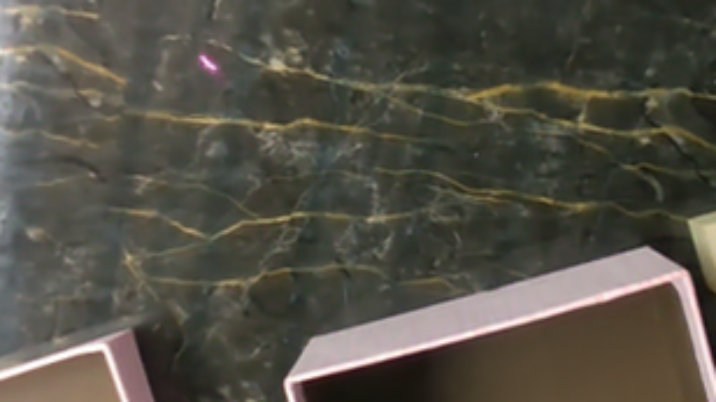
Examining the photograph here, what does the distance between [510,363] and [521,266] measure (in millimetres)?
41

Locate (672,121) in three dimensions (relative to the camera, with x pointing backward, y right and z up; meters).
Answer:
(-0.421, 0.129, 0.032)

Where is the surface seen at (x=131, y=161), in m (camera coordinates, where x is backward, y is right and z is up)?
(-0.439, -0.092, 0.016)

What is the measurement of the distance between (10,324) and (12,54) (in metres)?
0.110

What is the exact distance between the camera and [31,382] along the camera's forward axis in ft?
1.467

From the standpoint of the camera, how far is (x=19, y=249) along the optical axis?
1.462 feet

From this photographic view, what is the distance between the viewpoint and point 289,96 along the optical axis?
1.418 feet

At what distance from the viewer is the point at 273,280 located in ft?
1.438

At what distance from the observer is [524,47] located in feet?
1.389

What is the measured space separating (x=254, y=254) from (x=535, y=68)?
0.455 ft

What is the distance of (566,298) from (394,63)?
12.4 centimetres

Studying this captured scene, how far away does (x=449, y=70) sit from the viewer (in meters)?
0.426

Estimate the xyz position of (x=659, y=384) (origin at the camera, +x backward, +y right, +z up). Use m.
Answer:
(-0.425, 0.124, -0.076)

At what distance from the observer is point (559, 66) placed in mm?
423

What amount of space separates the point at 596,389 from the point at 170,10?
0.765ft

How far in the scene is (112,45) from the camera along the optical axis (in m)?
0.436

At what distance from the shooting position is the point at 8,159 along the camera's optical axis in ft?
1.453

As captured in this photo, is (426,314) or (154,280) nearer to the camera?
(426,314)

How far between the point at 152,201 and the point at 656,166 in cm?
20.8
